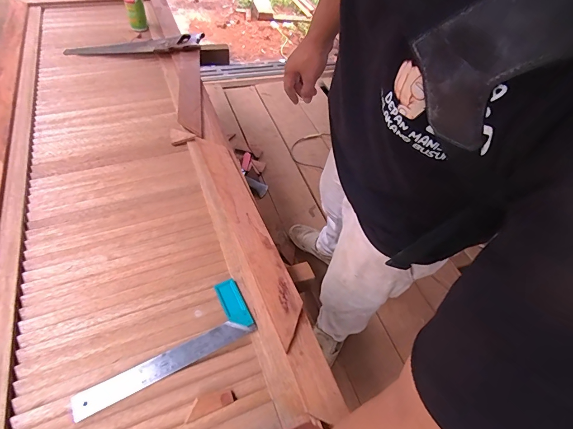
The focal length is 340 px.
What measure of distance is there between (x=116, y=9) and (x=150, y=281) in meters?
1.220

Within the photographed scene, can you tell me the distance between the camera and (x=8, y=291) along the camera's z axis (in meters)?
0.600

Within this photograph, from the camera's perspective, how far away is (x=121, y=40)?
46.82 inches

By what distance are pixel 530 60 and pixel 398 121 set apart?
4.04 inches

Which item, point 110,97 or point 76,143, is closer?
point 76,143

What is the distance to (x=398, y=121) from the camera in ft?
0.787

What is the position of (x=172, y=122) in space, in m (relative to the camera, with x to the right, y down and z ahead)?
(-0.336, -0.273, 0.972)

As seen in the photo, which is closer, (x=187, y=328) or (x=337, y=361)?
(x=187, y=328)

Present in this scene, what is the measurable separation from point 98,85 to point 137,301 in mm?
768

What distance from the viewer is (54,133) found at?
869 millimetres

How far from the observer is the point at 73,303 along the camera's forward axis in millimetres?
615

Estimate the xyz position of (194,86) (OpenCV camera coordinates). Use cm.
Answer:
(-29.1, -40.5, 104.2)

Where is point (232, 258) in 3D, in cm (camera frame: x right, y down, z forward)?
(-11.3, 9.2, 70.4)

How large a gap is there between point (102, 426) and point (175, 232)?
36.3 cm

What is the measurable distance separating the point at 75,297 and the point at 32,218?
22.6cm

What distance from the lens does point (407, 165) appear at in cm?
29.1

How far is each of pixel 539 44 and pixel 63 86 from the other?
122.0cm

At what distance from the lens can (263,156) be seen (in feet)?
5.306

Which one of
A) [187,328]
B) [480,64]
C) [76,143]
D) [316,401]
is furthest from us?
[76,143]

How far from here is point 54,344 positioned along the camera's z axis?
0.570 m

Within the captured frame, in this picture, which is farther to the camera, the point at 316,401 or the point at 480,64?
the point at 316,401

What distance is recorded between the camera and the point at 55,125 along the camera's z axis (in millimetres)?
891

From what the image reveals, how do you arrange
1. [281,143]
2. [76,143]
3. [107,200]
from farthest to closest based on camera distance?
1. [281,143]
2. [76,143]
3. [107,200]
